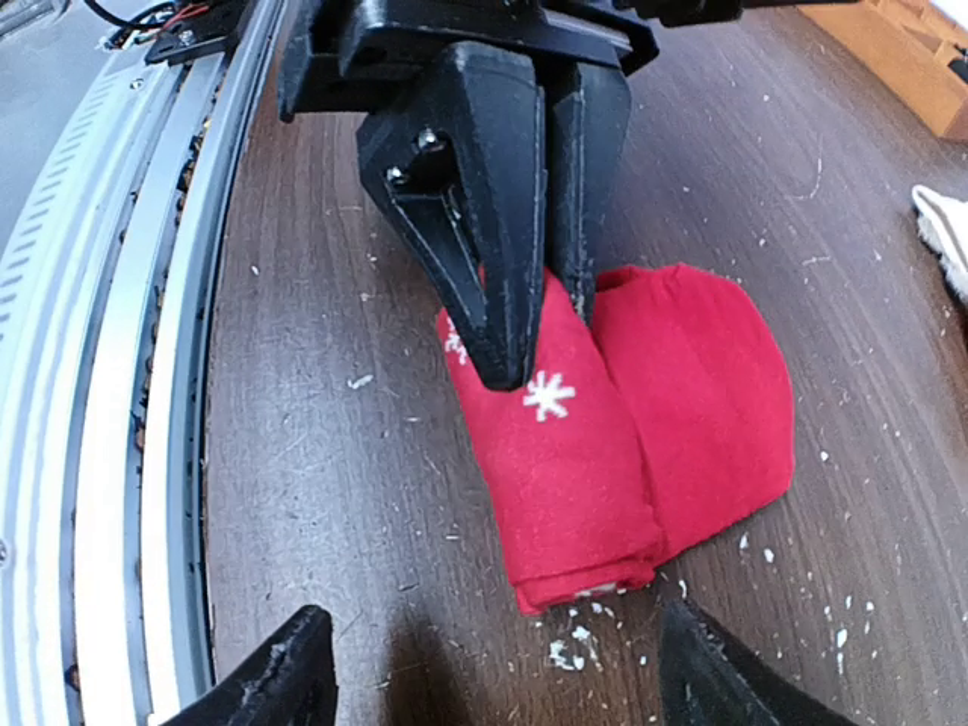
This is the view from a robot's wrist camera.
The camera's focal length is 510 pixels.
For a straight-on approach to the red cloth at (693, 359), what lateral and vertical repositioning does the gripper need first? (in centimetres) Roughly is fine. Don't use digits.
right by six centimetres, up by three centimetres
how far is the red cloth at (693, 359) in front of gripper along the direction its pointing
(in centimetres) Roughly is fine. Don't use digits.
seven centimetres
